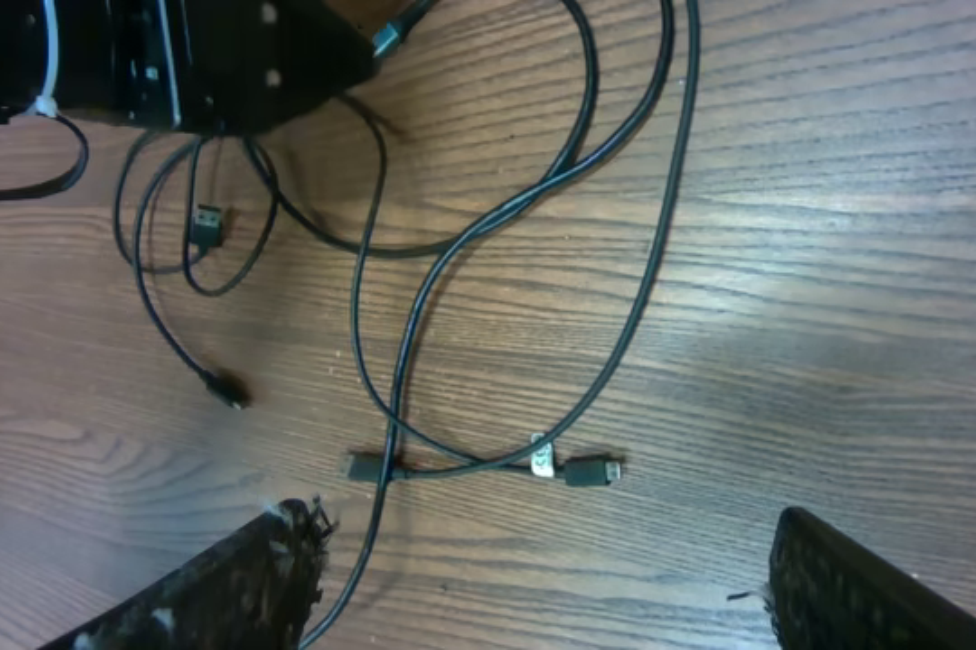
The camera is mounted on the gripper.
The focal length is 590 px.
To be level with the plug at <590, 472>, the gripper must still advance 140 millimetres.
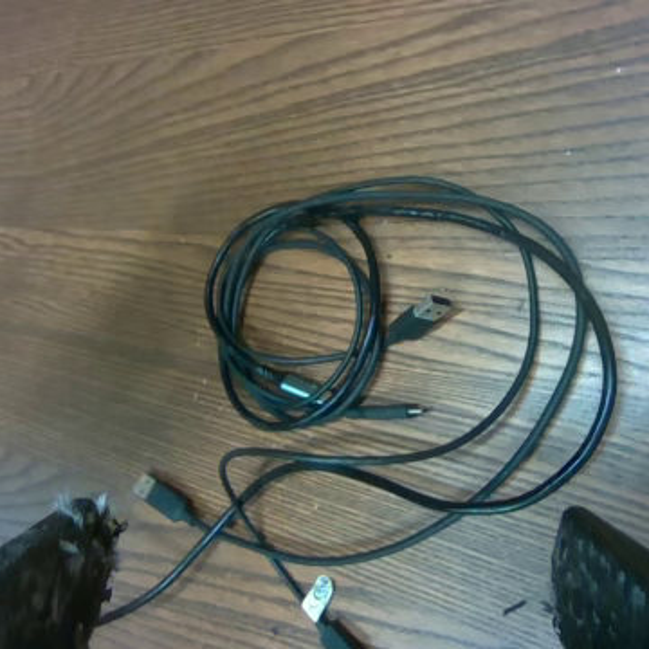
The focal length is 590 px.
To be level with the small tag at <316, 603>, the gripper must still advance 131 millimetres.
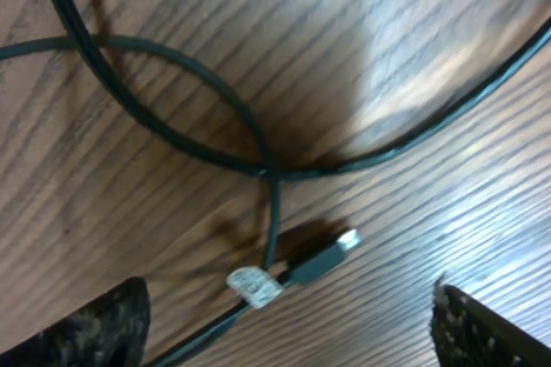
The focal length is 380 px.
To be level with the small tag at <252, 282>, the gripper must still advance 35 millimetres.
